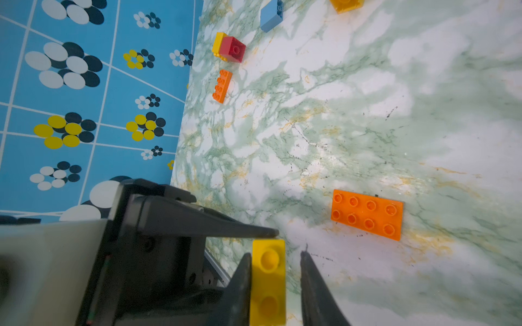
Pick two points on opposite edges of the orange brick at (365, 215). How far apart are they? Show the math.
True size ~ 3.2 cm
Edges: (363, 230), (370, 196)
Size in the image = sqrt((370 - 363)**2 + (230 - 196)**2) = 35 px
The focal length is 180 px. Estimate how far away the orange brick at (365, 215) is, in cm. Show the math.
Depth = focal length * true size / size in the image = 180 * 3.2 / 35 = 16.5 cm
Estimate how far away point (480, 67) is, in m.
0.143
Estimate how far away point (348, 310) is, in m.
0.185
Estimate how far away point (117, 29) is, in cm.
47.1
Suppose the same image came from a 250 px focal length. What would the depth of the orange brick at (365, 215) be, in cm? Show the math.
Depth = focal length * true size / size in the image = 250 * 3.2 / 35 = 22.9 cm
